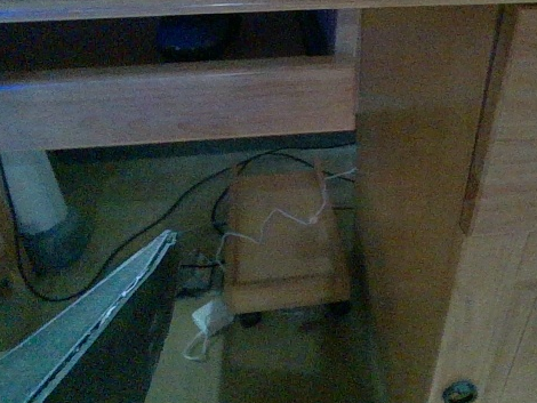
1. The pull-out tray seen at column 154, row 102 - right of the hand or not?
nope
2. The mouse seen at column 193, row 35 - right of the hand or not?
nope
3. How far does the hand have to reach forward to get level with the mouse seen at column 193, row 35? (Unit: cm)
21.6 cm
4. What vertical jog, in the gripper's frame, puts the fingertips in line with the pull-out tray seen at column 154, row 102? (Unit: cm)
5.0 cm down
